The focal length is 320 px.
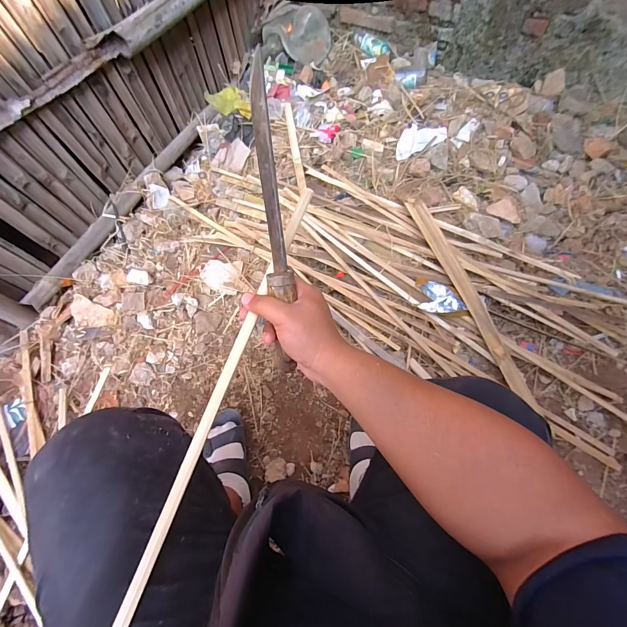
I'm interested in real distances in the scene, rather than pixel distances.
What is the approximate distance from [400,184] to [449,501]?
3.019ft

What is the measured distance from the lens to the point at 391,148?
102.9cm

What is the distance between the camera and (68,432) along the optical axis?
34.2 cm

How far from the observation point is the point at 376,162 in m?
1.012

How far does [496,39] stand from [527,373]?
109.5 cm

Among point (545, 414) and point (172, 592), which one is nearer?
point (172, 592)

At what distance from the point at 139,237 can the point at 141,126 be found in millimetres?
342

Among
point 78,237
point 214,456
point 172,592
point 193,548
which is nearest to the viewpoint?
point 172,592

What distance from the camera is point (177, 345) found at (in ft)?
2.701

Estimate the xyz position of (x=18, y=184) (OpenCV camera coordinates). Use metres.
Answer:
(-0.667, -0.291, 0.723)

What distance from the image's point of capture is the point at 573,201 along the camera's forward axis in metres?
0.903

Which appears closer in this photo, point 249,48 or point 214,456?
point 214,456

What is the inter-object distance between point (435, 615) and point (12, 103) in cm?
107.9

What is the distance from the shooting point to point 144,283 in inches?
33.24

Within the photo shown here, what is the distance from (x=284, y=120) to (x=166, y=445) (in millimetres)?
1086

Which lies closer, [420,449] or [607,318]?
[420,449]

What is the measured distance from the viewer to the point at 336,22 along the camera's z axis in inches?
48.63

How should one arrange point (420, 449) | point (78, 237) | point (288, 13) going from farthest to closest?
1. point (288, 13)
2. point (78, 237)
3. point (420, 449)

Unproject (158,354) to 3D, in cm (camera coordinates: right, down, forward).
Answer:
(-39.5, 10.5, 81.6)

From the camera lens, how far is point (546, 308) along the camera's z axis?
77.4 centimetres

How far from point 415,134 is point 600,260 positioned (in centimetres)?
64.4

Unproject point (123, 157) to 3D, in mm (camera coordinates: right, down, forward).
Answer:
(-545, -446, 914)

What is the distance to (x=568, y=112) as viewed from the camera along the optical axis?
40.96 inches
